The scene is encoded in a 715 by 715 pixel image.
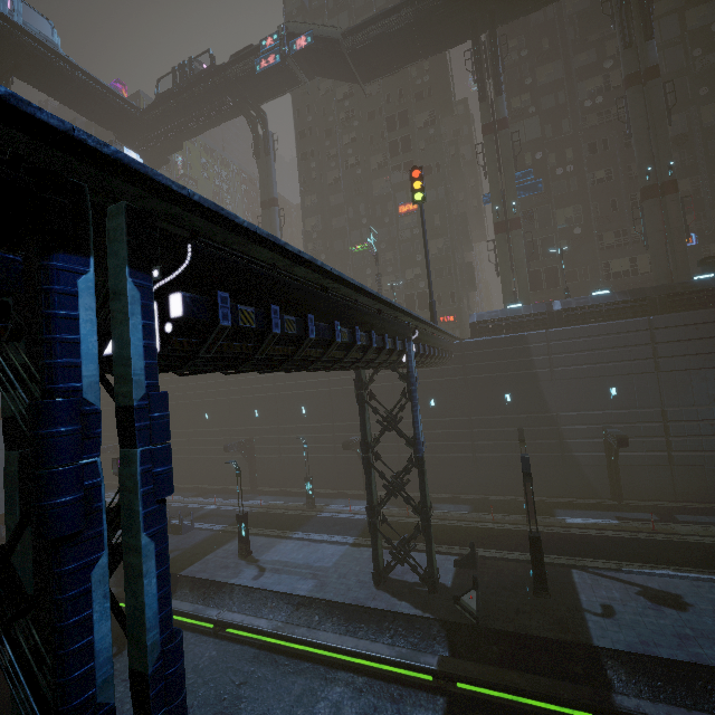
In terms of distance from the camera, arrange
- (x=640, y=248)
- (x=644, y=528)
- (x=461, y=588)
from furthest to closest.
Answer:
(x=640, y=248) > (x=644, y=528) > (x=461, y=588)

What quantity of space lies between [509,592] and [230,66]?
4817 centimetres

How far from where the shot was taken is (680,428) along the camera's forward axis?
22656mm

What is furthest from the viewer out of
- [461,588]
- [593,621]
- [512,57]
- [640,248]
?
[512,57]

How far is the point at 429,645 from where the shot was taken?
44.9 feet

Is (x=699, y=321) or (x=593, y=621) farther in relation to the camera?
(x=699, y=321)

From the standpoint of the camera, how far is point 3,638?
3693 mm

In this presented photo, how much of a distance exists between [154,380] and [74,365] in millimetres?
913

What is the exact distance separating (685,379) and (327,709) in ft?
87.0

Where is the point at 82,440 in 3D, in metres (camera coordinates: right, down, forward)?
(-2.82, 0.85, 3.66)

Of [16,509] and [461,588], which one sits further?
[461,588]

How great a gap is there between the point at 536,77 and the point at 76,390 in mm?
48780

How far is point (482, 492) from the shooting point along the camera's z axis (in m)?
27.4

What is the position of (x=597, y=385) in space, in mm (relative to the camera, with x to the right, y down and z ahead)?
(16517, 1964, 24641)

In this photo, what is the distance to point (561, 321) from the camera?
25844 millimetres

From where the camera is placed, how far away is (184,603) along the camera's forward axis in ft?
56.9

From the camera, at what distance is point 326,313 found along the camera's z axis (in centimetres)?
902

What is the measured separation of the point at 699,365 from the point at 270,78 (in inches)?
1749

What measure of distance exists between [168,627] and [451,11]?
40537 millimetres

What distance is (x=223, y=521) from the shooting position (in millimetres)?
27000

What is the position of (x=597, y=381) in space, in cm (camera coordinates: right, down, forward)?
(1652, 166, 2464)

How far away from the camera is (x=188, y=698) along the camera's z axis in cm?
1274

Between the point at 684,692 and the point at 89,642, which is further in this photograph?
the point at 684,692
